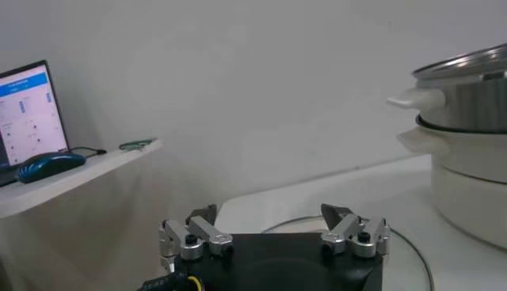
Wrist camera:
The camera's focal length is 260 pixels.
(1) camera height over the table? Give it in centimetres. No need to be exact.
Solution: 25
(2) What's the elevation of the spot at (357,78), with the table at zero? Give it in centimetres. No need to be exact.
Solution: 22
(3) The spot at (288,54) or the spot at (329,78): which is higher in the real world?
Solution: spot at (288,54)
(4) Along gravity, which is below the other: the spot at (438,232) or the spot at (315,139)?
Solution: spot at (438,232)
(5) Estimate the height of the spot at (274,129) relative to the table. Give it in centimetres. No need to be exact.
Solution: 15
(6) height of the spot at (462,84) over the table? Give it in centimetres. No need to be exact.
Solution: 20
